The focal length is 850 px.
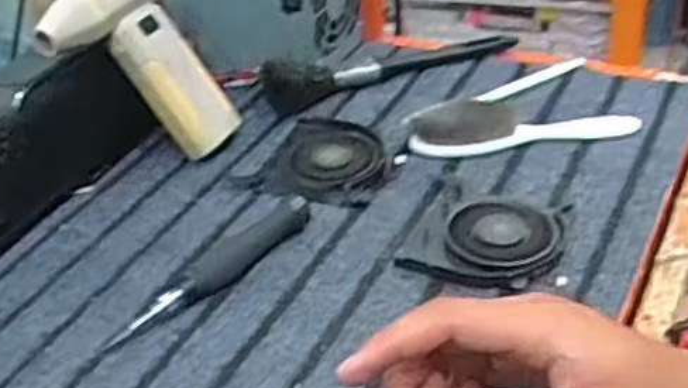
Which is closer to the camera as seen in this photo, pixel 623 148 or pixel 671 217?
pixel 671 217

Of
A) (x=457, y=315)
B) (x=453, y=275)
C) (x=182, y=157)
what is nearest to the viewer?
(x=457, y=315)

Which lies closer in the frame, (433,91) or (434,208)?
(434,208)

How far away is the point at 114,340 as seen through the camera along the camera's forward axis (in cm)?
45.2

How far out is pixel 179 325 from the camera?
0.46 metres

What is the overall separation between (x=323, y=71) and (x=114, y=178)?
0.587 feet

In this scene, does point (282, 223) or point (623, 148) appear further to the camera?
point (623, 148)

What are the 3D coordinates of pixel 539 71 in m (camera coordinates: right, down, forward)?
(0.145, -0.092, 0.659)

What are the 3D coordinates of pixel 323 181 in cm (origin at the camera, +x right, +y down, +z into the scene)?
(-1.4, -0.8, 55.4)

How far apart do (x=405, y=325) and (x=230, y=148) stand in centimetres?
29.8

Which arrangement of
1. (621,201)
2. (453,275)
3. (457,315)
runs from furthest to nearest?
1. (621,201)
2. (453,275)
3. (457,315)

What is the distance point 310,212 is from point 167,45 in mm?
158

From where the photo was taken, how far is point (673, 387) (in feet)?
1.11

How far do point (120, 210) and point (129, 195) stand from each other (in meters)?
0.02

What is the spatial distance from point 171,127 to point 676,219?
1.070 feet

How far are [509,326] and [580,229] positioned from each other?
7.04 inches

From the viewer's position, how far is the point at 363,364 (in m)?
0.34

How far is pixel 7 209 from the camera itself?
0.51 metres

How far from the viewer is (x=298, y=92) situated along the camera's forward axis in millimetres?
642

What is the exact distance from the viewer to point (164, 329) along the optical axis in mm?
457

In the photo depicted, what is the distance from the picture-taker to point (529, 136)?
583mm

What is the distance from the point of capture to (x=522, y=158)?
56.6 cm

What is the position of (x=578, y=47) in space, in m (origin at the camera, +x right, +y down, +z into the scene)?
(0.312, -0.196, 1.187)
